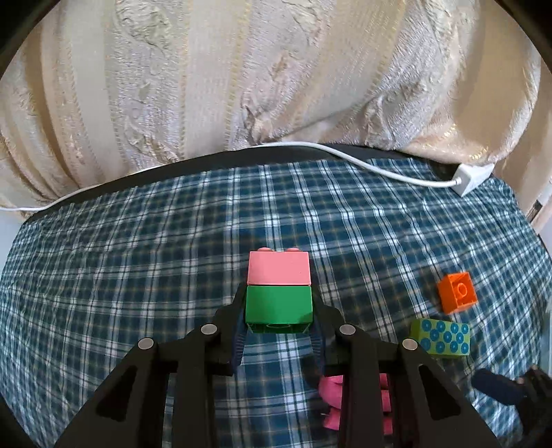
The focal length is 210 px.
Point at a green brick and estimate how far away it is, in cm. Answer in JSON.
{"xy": [273, 308], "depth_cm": 9.5}
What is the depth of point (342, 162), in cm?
26.8
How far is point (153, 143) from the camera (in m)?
0.250
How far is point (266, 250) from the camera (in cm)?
11.7
